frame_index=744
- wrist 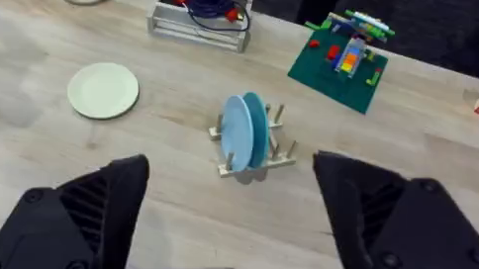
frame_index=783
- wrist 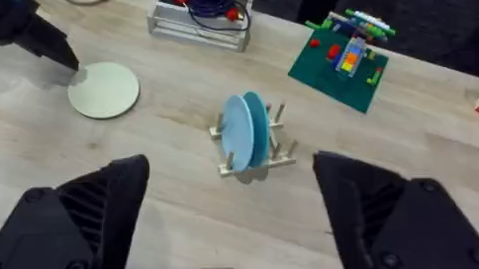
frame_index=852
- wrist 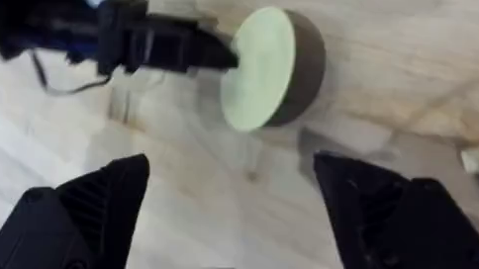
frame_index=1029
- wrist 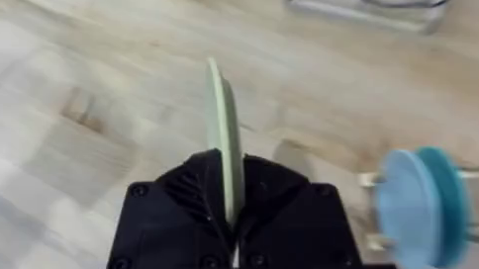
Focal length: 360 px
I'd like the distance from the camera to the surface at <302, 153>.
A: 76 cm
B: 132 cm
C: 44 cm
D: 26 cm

C

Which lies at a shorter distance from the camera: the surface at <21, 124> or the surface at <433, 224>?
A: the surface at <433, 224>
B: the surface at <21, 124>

A

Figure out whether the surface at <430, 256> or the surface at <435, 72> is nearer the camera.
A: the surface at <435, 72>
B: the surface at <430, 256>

B

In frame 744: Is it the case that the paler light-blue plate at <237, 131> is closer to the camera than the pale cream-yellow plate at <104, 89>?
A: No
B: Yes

B

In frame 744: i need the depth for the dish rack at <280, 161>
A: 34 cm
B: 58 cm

B

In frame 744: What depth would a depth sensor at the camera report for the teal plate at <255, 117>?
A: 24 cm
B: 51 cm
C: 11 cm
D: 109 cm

B

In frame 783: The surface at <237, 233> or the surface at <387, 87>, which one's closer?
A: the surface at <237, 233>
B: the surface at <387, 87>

A

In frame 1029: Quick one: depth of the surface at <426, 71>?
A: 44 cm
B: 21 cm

A

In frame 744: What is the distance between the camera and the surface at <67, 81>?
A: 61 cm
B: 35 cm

A

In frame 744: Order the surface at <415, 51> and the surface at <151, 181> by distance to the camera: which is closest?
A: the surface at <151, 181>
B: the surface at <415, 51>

A

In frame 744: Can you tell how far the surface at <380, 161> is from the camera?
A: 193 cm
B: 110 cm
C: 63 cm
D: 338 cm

C

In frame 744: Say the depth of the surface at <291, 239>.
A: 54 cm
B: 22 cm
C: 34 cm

A

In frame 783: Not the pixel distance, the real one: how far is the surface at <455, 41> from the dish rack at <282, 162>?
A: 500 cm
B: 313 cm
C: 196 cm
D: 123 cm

C

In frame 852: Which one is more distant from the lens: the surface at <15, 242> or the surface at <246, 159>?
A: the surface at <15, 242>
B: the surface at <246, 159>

B

